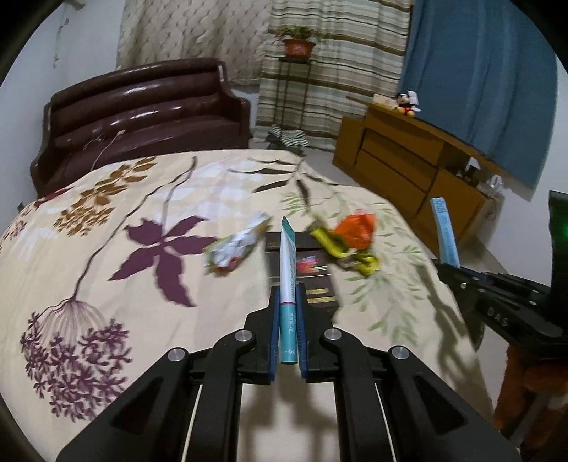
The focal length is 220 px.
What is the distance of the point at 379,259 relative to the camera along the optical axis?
22.9cm

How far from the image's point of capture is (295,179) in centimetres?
37.7

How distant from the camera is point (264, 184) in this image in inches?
13.54

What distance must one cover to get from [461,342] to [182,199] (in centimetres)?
38.3

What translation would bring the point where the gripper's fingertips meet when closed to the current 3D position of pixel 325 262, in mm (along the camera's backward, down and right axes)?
(-63, -13, 34)

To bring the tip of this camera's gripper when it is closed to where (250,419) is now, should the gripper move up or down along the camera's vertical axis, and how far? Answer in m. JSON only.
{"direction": "down", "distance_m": 0.084}

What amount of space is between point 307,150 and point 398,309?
220.7 centimetres

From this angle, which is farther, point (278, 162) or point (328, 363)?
point (278, 162)

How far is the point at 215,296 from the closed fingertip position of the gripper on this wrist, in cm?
7.7

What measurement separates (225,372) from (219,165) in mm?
401

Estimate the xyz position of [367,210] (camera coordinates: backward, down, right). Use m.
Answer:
(-0.307, -0.043, 0.120)

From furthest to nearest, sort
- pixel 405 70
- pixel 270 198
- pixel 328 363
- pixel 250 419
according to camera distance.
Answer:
pixel 405 70 → pixel 270 198 → pixel 250 419 → pixel 328 363

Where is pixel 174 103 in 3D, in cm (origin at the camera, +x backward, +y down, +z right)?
(-152.6, -125.2, -104.3)

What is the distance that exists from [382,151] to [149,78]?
83.45 inches

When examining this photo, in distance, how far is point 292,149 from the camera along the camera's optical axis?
207.4 centimetres

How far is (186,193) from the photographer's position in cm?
28.1

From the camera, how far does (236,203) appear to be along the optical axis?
27.8 centimetres

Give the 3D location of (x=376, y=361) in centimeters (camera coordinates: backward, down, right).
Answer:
(-6.5, 4.5, 3.2)

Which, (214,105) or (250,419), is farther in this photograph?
(214,105)

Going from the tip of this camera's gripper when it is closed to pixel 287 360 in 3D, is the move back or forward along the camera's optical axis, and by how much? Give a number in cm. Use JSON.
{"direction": "back", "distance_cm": 4.1}

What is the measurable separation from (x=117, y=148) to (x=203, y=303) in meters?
1.609

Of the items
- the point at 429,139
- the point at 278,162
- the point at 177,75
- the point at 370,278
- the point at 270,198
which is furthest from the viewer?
the point at 177,75

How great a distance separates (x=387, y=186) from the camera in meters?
1.426

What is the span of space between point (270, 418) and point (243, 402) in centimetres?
2.1

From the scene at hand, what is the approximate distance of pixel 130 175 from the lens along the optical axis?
1.136 ft

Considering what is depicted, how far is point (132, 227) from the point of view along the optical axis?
21.9 centimetres

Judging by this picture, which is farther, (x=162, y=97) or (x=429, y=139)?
(x=162, y=97)
